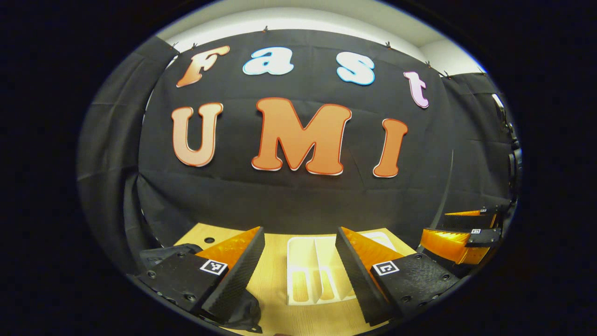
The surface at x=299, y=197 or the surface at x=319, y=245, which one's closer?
Closer: the surface at x=319, y=245

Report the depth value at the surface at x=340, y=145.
0.596 m or so.

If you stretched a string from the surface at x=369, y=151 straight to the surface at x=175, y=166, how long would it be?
Around 0.969 m, point to point.

